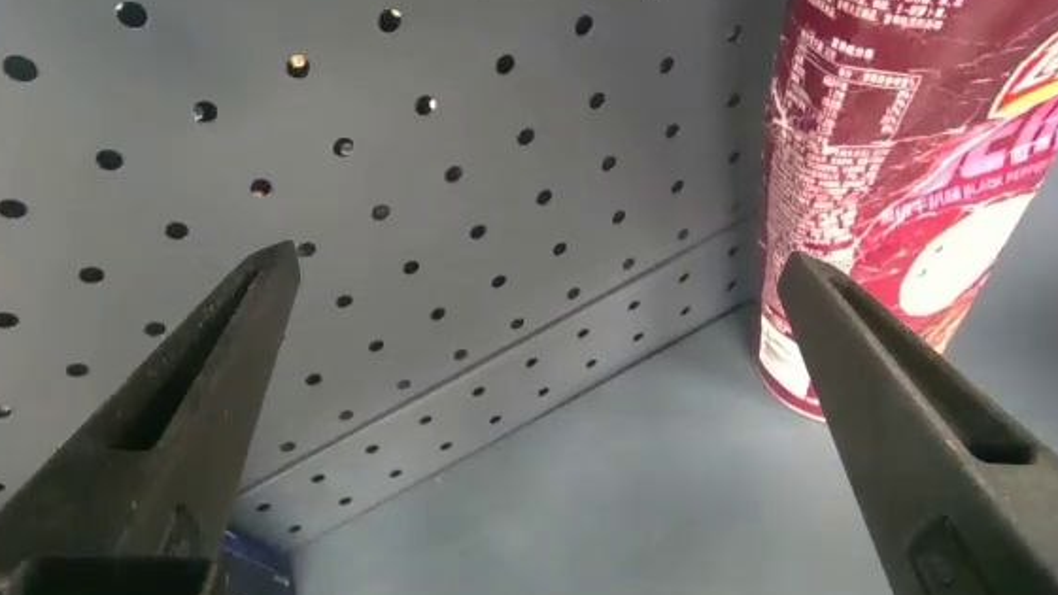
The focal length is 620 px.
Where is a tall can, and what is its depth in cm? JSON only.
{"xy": [932, 85], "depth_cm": 13.5}
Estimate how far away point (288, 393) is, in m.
0.217
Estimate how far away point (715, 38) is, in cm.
19.3
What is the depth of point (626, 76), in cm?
18.9
